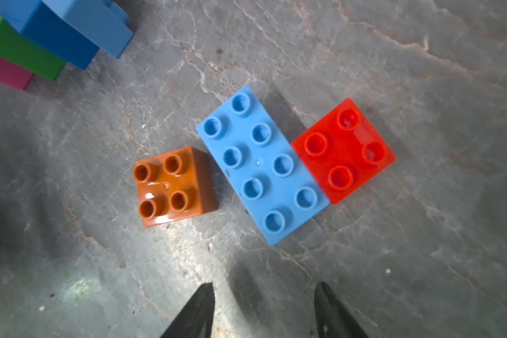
Measured in the wrist cam image, the blue brick seen at <277, 189>'s vertical distance from the end effector's aim line is 1.7 in up.
Seen from the wrist camera, the blue brick seen at <277, 189> is offset from the fingertips by 0.2 in to the right.
The gripper's remaining advance to be level with the blue brick seen at <277, 189> is 0.6 in.
For the fingers to line up with the green brick seen at <28, 50>, the hand should shift 5.4 in to the left.
From the current fingertip position, the orange brick seen at <172, 176> is reached by moving 1.8 in to the left, 1.8 in up and 1.0 in forward.
